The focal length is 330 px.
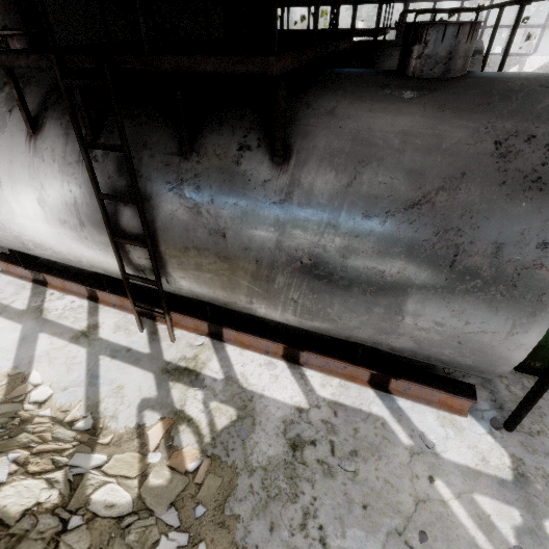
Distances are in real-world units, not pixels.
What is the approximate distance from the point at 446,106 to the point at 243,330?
3768 mm

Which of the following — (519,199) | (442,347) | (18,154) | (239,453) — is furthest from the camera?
(18,154)

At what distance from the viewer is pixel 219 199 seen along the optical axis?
11.8ft

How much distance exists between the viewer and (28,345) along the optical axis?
5280mm

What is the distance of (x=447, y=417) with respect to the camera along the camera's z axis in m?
4.52

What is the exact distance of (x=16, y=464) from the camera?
3.32m

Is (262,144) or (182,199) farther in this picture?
(182,199)

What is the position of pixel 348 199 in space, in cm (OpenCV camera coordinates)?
(70, -73, 322)

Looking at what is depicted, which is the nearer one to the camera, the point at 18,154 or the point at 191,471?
the point at 191,471

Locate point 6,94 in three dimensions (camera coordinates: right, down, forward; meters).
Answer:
(-3.92, -2.64, 4.58)

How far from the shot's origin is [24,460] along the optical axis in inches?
134

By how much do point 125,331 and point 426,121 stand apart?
5.24 m

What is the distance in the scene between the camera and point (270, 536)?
11.3ft

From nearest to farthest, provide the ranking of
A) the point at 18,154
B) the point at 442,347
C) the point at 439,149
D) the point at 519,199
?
the point at 519,199, the point at 439,149, the point at 442,347, the point at 18,154

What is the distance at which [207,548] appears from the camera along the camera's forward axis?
333 cm

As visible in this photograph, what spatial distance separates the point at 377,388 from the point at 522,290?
2433 millimetres

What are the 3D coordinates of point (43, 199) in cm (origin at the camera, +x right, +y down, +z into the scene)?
(-323, -106, 443)

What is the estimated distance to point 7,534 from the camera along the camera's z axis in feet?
8.99

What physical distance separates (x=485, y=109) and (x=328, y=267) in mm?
2003

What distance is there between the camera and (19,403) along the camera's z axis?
14.5ft

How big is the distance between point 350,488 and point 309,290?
2251mm

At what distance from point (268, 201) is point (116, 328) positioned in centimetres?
384

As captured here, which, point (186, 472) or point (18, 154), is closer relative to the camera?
point (186, 472)
